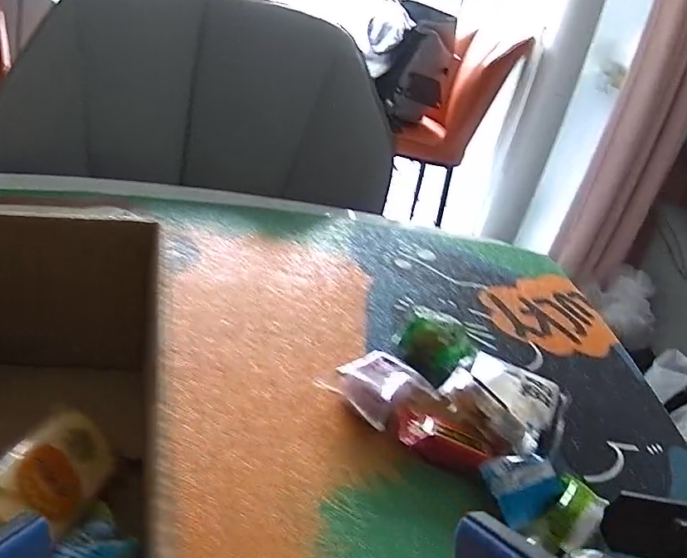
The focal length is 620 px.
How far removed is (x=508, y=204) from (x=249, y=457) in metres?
1.844

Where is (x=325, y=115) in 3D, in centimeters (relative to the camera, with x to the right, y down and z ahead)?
(-1.7, -19.1, 70.7)

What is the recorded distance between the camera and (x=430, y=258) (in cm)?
56.3

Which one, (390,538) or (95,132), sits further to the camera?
(95,132)

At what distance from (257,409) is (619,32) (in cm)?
185.0

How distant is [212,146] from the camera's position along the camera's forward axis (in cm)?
71.2

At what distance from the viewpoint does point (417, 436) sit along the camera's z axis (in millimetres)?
339

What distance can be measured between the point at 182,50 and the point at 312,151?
0.642ft

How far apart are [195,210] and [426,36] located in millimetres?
1516

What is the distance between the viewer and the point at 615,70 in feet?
5.765

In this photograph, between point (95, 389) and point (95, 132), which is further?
point (95, 132)

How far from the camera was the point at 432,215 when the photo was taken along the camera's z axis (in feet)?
7.267

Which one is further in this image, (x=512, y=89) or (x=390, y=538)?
(x=512, y=89)

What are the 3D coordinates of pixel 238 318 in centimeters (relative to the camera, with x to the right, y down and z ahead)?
(-6.9, 2.6, 40.7)

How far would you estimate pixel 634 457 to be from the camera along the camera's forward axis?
1.326ft

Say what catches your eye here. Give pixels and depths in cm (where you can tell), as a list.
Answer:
- orange label [51,470]: 20.9 cm
- small blue packet [92,557]: 19.0 cm
- open brown cardboard box [146,333]

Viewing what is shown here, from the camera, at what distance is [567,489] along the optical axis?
0.323m

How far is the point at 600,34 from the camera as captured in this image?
1.708 meters
